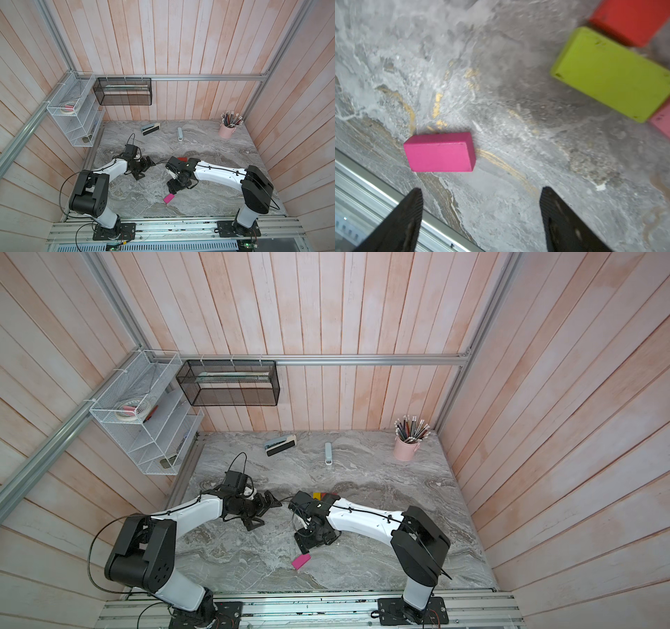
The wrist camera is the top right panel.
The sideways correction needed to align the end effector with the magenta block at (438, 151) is 0.038 m left.
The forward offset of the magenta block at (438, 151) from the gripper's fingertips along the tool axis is 0.044 m.
